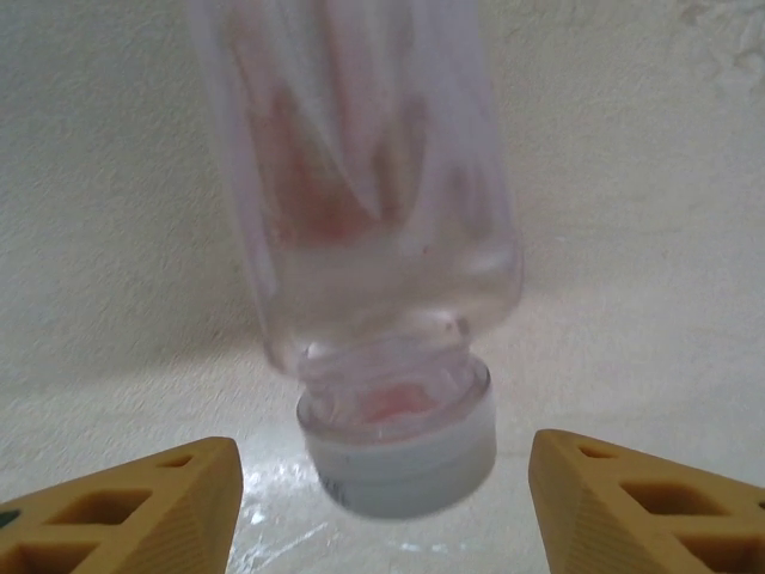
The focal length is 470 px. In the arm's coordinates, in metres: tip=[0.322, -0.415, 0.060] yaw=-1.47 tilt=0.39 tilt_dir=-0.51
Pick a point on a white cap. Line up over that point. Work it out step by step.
White cap: at (415, 477)
Where the gripper would land: (381, 454)
Error right in the picture ≈ 0.002 m
Error up in the picture ≈ 0.003 m
Picture right, in the arm's axes = (cos(yaw), sin(yaw)) = (cos(-1.47), sin(-1.47)) = (0.101, -0.995)
Picture up, in the arm's axes = (-sin(yaw), cos(yaw)) = (0.995, 0.101)
Move = error right * picture right + error up * picture up = 0.002 * (0.101, -0.995) + 0.003 * (0.995, 0.101) = (0.003, -0.002) m
Goal = tip + move = (0.322, -0.415) + (0.003, -0.002) = (0.325, -0.417) m
Length of the move = sqrt(0.003^2 + (-0.002)^2) = 0.004 m
Lined up already (within 0.02 m)? 0.004 < 0.02, so yes
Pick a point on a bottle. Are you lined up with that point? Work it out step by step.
Bottle: at (354, 118)
Where the gripper would land: (381, 454)
Error right in the picture ≈ 0.000 m
Error up in the picture ≈ 0.073 m
Picture right, in the arm's axes = (cos(yaw), sin(yaw)) = (cos(-1.47), sin(-1.47)) = (0.101, -0.995)
Picture up, in the arm's axes = (-sin(yaw), cos(yaw)) = (0.995, 0.101)
Move = error right * picture right + error up * picture up = 0.000 * (0.101, -0.995) + 0.073 * (0.995, 0.101) = (0.073, 0.007) m
Goal = tip + move = (0.322, -0.415) + (0.073, 0.007) = (0.395, -0.408) m
Length of the move = sqrt(0.073^2 + 0.007^2) = 0.073 m
Lined up (within 0.02 m)? 0.073 >= 0.02, so no
